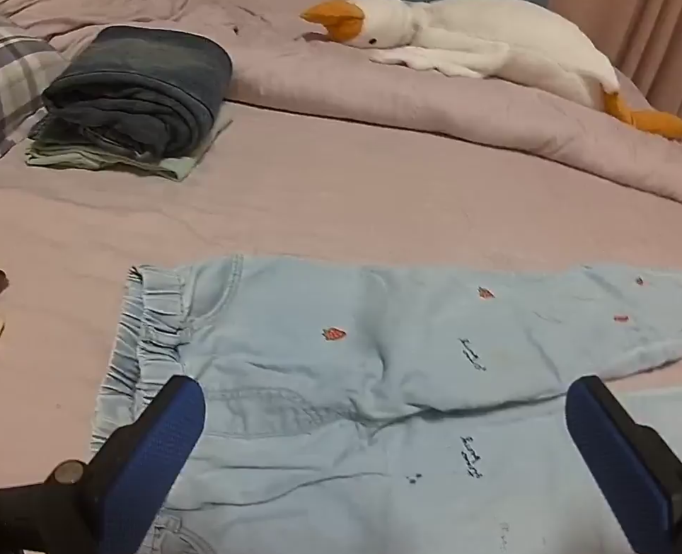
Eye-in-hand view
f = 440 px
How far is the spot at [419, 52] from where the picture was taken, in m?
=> 0.711 m.
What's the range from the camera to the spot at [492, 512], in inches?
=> 9.6 in.
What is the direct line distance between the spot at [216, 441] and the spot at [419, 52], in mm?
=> 722 mm.
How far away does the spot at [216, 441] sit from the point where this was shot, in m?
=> 0.253 m.
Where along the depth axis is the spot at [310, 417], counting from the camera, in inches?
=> 10.6 in.
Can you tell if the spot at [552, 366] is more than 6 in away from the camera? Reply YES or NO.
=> YES.
